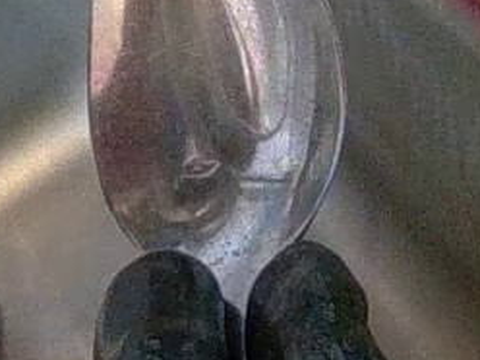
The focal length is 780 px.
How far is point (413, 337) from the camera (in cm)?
27.8
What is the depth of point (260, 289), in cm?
9.1
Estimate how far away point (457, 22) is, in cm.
16.0
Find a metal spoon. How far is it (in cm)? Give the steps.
Position in the image: (182, 169)
Edge pixels: (90, 76), (341, 76)
Size in pixels = 341 - 90 = 251 px
Actual size ≈ 4.3 cm
Distance from the camera = focal length * actual size / size in pixels = 780 * 4.3 / 251 = 13.4 cm
